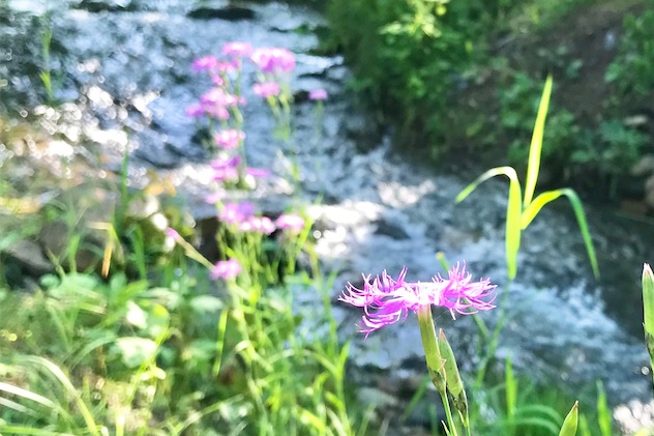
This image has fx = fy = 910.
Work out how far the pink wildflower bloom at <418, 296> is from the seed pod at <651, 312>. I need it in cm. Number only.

6.2

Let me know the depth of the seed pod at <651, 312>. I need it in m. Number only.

0.242

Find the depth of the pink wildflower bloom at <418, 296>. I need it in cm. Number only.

25.4

